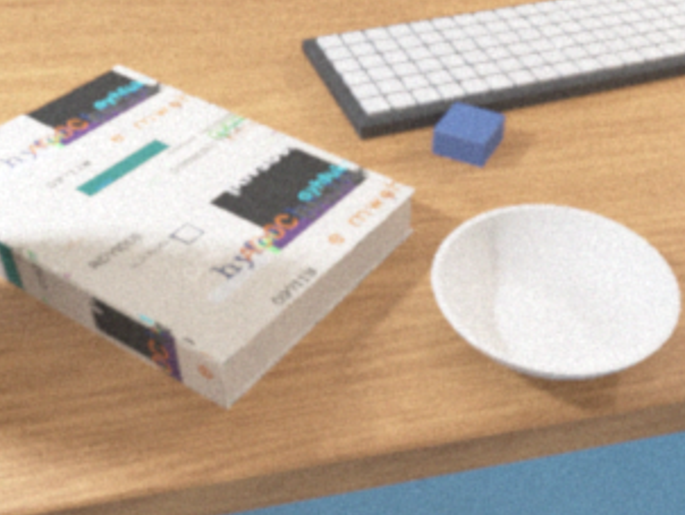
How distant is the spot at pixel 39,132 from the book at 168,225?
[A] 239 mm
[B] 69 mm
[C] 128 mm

[C]

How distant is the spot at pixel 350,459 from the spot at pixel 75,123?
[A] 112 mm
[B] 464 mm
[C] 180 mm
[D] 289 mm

[D]

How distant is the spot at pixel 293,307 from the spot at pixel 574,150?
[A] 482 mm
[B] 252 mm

[B]

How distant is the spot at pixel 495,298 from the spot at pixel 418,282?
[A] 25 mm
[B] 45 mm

[B]

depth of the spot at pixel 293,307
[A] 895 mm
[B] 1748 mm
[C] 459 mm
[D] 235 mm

[C]

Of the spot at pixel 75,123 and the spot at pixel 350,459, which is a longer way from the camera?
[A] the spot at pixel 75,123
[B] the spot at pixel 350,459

[A]

